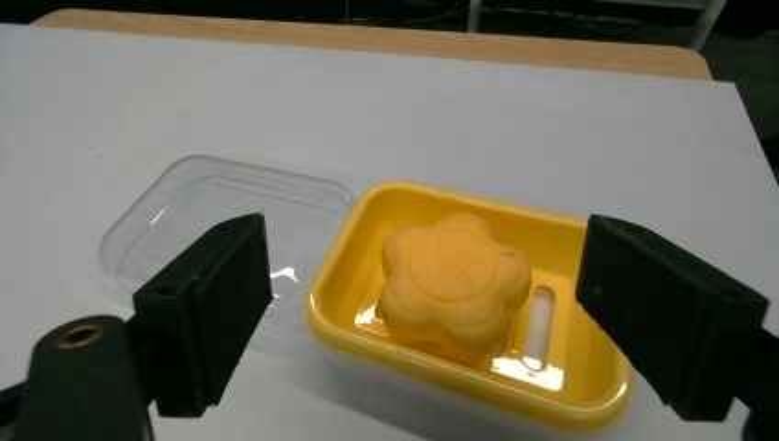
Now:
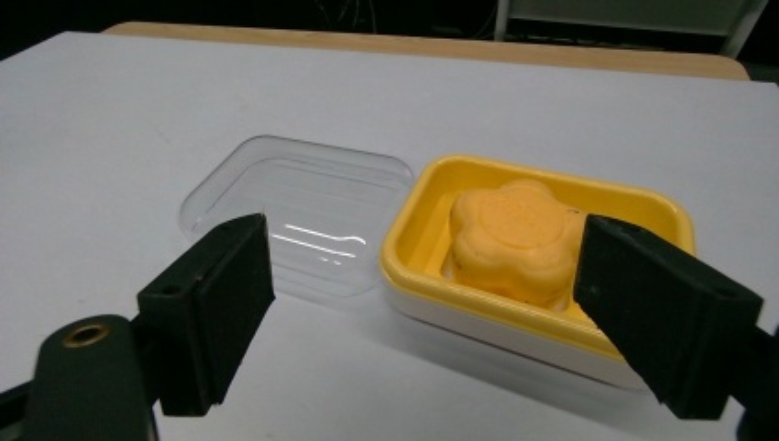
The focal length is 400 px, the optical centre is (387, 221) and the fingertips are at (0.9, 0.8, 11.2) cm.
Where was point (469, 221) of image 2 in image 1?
[397, 267]
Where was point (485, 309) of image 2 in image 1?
[411, 369]
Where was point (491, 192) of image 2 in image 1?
[424, 231]
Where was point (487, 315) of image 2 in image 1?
[413, 375]
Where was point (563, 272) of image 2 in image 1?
[491, 328]
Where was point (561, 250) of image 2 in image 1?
[491, 302]
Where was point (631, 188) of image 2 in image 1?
[572, 222]
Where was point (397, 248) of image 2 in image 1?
[323, 297]
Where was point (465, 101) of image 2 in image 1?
[417, 107]
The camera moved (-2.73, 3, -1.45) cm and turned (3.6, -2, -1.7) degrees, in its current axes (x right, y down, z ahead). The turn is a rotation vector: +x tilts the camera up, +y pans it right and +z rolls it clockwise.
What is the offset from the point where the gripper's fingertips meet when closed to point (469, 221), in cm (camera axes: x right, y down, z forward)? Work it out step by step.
Match in image 1: (397, 267)
Lens distortion: small
With the camera's turn undone = (397, 267) rotated by (-3.6, 2, 1.7) degrees = (409, 293)
Shift in y = 293 - 221 = 72 px
Pixels from centre = 293 - 221 = 72 px
Depth = (focal length * move down - pixels from centre * move ahead) / shift = (400 * 3 - 72 * (-1.45)) / 72 = (1200 - (-104.4)) / 72 = 1304.4 / 72 = 18.1 cm
Right of the camera = (x - centre x) * depth / focal length = (469 - 387) * 18.1 / 400 = 3.7 cm
Down from the camera = (y - centre y) * depth / focal length = (221 - 221) * 18.1 / 400 = 0.0 cm
Offset = (right, down, depth) - fingertips = (3.7, 0.0, 18.1) - (0.9, 0.8, 11.2) = (2.8, -0.8, 6.9) cm
Between the fingers? no
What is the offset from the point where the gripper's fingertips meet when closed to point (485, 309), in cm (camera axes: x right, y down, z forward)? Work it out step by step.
Match in image 1: (411, 369)
Lens distortion: small
With the camera's turn undone = (411, 369) rotated by (-3.6, 2, 1.7) degrees = (421, 400)
Shift in y = 400 - 309 = 91 px
Pixels from centre = 400 - 221 = 179 px
Depth = (focal length * move down - pixels from centre * move ahead) / shift = (400 * 3 - 179 * (-1.45)) / 91 = (1200 - (-259.55)) / 91 = 1459.55 / 91 = 16.0 cm
Right of the camera = (x - centre x) * depth / focal length = (485 - 387) * 16.0 / 400 = 3.9 cm
Down from the camera = (y - centre y) * depth / focal length = (309 - 221) * 16.0 / 400 = 3.5 cm
Offset = (right, down, depth) - fingertips = (3.9, 3.5, 16.0) - (0.9, 0.8, 11.2) = (3.0, 2.7, 4.8) cm
Between the fingers? no
